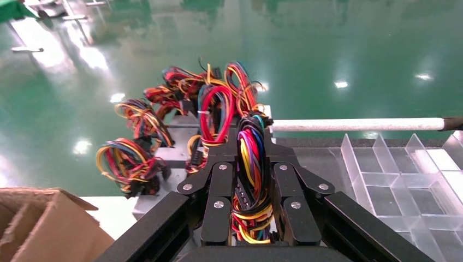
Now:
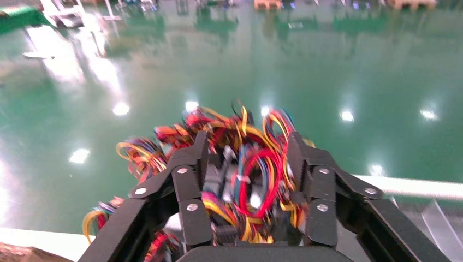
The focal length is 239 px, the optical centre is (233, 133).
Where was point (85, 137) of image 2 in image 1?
[85, 125]
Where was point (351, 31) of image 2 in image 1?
out of view
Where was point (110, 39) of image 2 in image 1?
[96, 26]
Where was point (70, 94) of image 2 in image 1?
[64, 84]
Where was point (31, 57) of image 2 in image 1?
[20, 50]
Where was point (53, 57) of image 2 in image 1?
[41, 49]
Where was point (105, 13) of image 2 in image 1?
[88, 0]
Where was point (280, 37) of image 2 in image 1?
[270, 10]
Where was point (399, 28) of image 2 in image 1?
out of view
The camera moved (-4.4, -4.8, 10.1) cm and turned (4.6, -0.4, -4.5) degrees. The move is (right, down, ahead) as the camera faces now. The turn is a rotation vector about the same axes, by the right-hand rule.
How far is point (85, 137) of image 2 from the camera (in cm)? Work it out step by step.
In image 1: (85, 125)
Lens distortion: small
Corrected for the turn = (85, 125) rotated by (-4.6, 0.4, 4.5) degrees = (88, 133)
Shift in y = 133 - 137 = -4 px, too small to triangulate
Depth ≈ 201.6 cm
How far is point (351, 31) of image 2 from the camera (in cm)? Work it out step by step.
In image 1: out of view, so can't triangulate
Depth ≈ 383.8 cm
